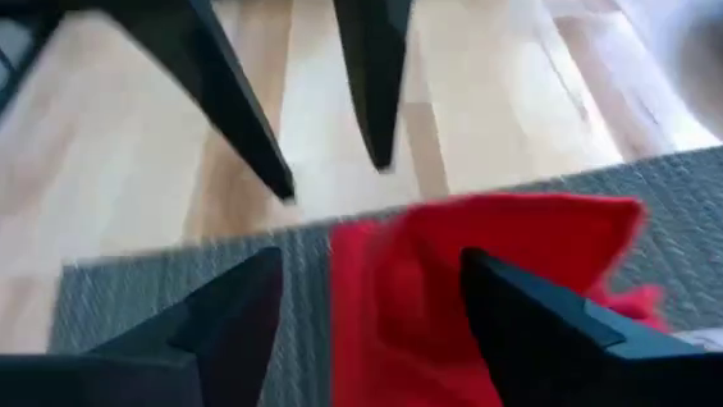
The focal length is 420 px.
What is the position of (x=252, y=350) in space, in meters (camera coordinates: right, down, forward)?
(-0.022, 0.029, 0.081)

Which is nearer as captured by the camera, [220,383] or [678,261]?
[220,383]

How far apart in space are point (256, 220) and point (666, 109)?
0.814ft

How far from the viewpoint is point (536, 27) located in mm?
307

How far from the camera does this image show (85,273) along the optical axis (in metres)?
0.213

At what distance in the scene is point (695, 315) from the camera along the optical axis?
0.589 feet

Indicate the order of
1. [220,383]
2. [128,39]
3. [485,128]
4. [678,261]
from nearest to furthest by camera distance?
[220,383] → [678,261] → [485,128] → [128,39]

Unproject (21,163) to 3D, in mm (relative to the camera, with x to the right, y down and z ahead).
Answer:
(-227, -27, 265)

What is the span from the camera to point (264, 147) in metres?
0.114

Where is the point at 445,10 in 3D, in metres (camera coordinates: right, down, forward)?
(0.066, -0.152, 0.327)

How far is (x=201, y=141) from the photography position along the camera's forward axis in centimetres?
26.0

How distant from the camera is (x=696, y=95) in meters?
0.256

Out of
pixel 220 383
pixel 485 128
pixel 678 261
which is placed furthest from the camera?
pixel 485 128

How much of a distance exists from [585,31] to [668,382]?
12.47 inches

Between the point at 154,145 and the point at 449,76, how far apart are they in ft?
0.660

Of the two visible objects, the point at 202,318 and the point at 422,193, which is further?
the point at 422,193

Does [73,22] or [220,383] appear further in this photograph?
[73,22]

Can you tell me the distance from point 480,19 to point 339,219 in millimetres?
205

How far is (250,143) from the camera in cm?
11.2

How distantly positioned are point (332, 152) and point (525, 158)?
4.33 inches

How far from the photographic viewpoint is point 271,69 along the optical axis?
29.6cm

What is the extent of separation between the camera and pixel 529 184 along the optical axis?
0.739 ft

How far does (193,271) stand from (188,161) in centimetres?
7.7
